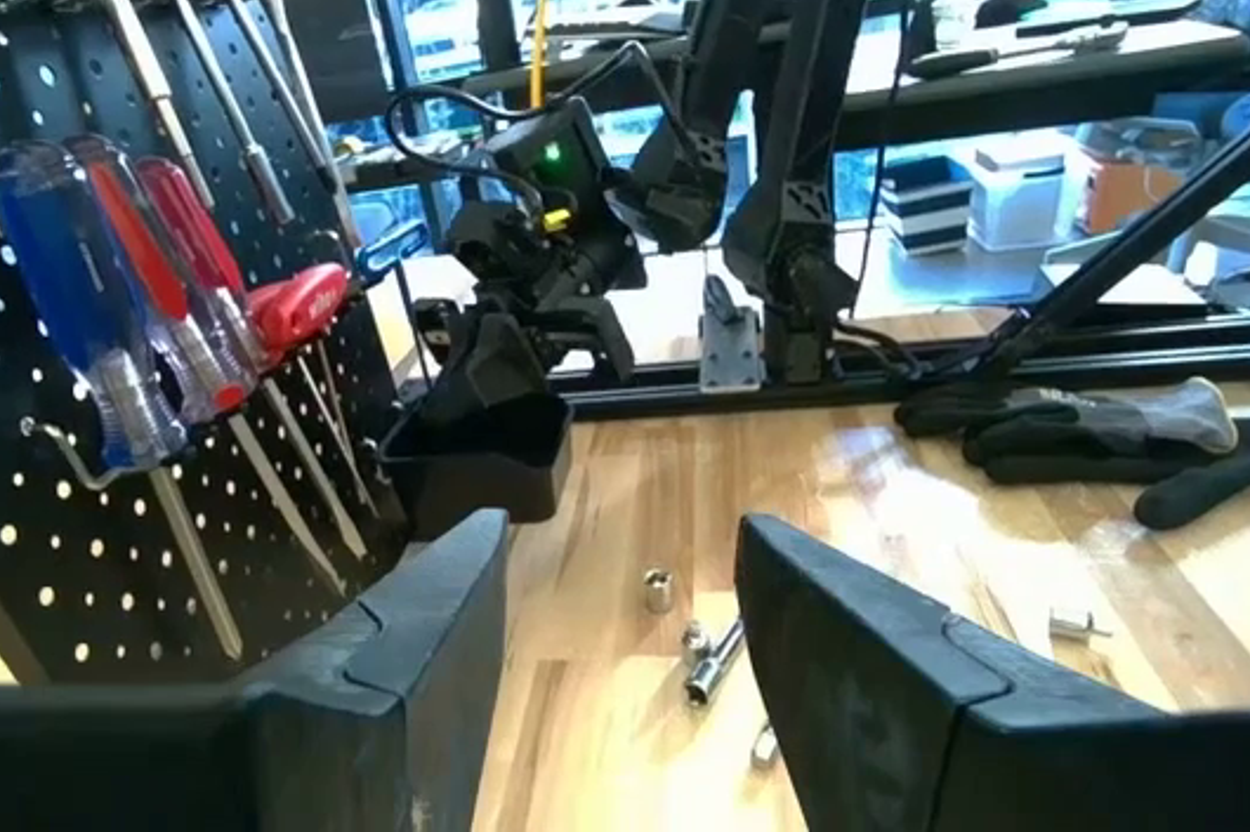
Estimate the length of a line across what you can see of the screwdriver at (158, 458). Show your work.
Real span: about 20.7 cm
Opposite edges: (20, 145), (242, 647)
Span in pixels = sqrt((242 - 20)^2 + (647 - 145)^2) = 549 px
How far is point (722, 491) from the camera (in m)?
0.56
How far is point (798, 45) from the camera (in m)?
0.54
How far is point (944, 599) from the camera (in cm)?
42.5
